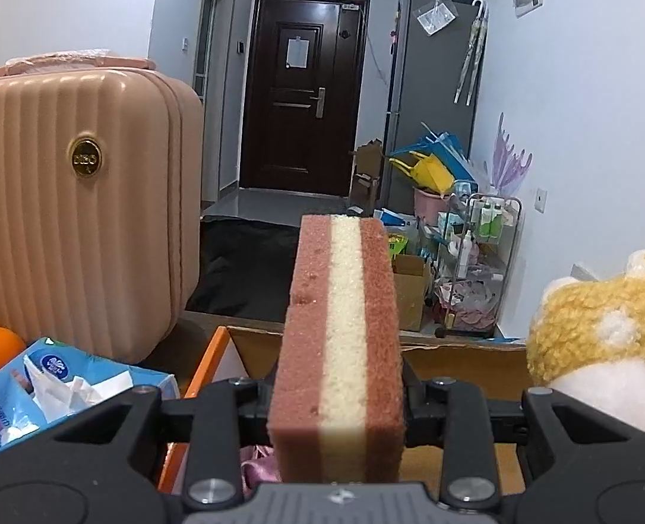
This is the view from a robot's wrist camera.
(1) Point (489, 25) is how far from the camera, in m?
Solution: Depth: 2.37 meters.
(2) Please identify which of the upright sponge at (340, 330) and the pink suitcase at (43, 212) is nearest the camera.
Solution: The upright sponge is closer to the camera.
(3) which one closer to camera, point (452, 296) or point (40, 200)?
Solution: Pretty sure it's point (40, 200).
(4) Where along the depth axis is point (353, 106), counting from the camera, in m?
Solution: About 4.37 meters from the camera.
(5) Tell me which of point (503, 21) and point (321, 144) sits nearer to the lens.
Solution: It looks like point (503, 21) is nearer.
